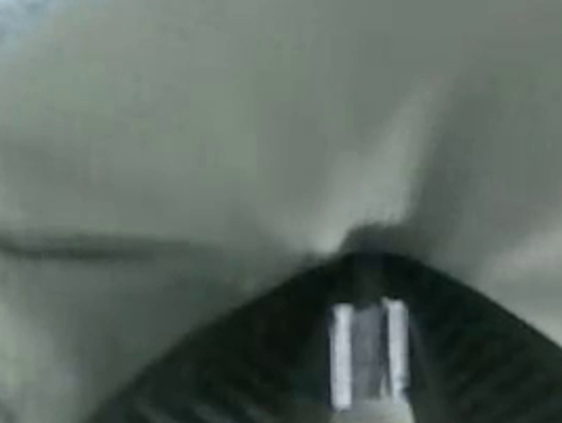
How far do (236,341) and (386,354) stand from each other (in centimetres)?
1.9

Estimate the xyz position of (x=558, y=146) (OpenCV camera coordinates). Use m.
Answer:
(0.031, -0.007, 0.103)

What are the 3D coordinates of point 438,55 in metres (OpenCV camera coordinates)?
(0.016, -0.016, 0.096)

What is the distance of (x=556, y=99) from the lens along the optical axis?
99mm

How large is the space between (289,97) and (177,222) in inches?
0.80

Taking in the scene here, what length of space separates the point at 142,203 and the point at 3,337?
24 millimetres

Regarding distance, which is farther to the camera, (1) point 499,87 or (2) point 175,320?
(2) point 175,320

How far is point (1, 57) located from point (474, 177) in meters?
0.051

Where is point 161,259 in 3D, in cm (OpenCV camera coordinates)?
(-1.3, 0.5, 11.3)

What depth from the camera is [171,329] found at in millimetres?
119

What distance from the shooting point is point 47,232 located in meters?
0.109

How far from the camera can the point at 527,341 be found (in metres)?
0.105

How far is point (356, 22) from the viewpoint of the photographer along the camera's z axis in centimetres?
9.3

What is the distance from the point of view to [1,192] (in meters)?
0.106

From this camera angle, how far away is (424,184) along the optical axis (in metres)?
0.108

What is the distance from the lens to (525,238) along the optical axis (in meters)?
0.112

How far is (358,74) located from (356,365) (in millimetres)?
38

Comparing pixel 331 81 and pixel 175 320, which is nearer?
pixel 331 81

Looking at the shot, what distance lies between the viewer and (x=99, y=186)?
0.106m

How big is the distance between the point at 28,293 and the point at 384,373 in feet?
0.138
